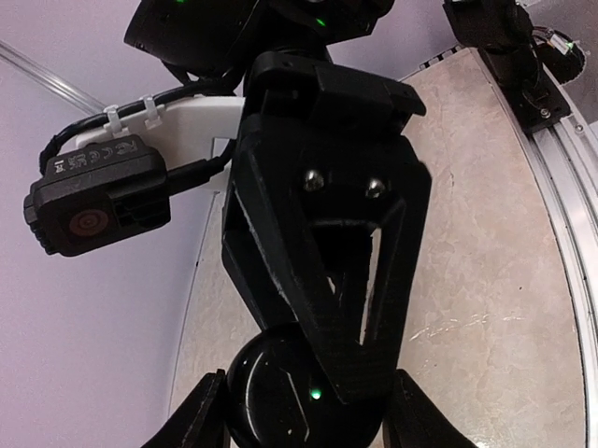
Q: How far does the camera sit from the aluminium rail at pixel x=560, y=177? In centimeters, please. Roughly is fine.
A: 27
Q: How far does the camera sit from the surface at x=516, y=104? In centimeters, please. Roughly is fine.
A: 33
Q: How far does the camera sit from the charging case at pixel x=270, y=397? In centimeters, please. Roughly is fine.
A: 8
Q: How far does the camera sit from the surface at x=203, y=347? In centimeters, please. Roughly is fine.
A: 60
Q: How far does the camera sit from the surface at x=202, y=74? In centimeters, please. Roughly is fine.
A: 16
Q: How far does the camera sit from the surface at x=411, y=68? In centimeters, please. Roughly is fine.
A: 58
